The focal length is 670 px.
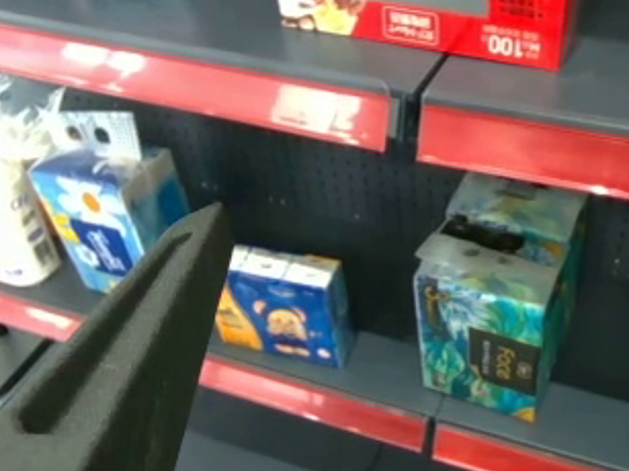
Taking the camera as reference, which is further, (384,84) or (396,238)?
(396,238)

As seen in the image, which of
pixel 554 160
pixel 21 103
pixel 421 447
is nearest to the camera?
pixel 554 160

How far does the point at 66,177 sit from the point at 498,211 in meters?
0.46

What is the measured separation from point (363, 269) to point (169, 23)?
409 mm

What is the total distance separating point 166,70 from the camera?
1.807 ft

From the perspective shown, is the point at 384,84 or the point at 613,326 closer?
the point at 384,84

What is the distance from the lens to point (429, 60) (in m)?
0.51

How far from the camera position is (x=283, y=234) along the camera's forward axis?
0.95 meters

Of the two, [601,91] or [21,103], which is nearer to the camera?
[601,91]

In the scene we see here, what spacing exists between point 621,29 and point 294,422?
0.79 m

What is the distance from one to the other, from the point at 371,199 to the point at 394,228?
5.0 centimetres

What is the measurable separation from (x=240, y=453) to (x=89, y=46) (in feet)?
2.25

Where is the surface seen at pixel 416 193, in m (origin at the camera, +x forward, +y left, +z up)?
(0.873, -0.133, 0.054)

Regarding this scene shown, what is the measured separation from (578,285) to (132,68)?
55.7cm

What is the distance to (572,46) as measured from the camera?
0.50 m

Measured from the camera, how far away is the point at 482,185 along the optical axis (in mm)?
686

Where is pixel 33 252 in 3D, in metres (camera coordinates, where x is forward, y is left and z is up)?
(0.893, 0.335, -0.024)

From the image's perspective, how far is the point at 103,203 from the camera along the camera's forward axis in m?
0.78

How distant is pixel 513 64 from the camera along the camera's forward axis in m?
0.49

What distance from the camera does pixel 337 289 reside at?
28.45 inches

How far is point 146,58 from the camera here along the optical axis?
1.828ft

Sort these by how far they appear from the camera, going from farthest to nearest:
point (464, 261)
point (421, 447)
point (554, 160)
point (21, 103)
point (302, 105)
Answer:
point (21, 103), point (421, 447), point (464, 261), point (302, 105), point (554, 160)

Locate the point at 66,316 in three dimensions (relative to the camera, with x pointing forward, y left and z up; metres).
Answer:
(0.874, 0.293, -0.100)
